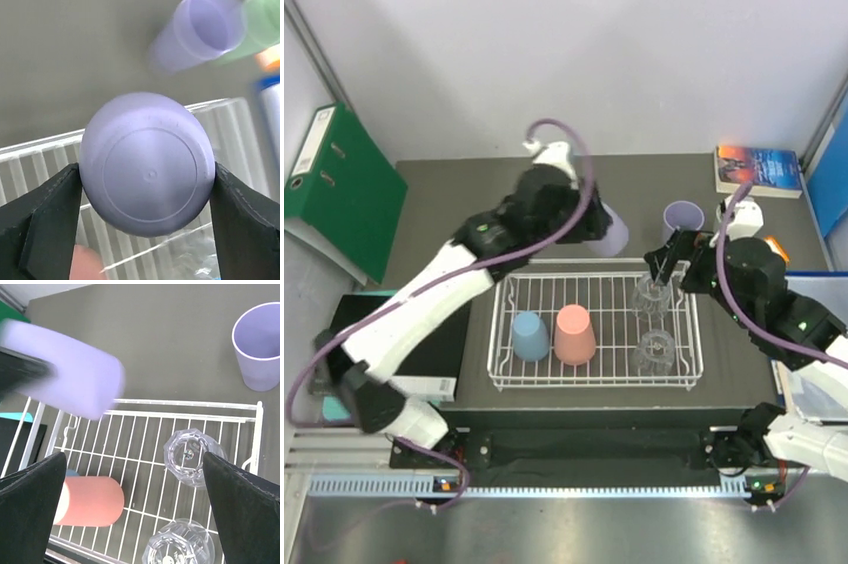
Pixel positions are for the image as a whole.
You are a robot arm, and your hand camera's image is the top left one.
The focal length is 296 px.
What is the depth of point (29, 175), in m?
0.39
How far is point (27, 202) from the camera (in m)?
0.10
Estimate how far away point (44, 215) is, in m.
0.09
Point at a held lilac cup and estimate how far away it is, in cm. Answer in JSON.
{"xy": [147, 170], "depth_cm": 12.2}
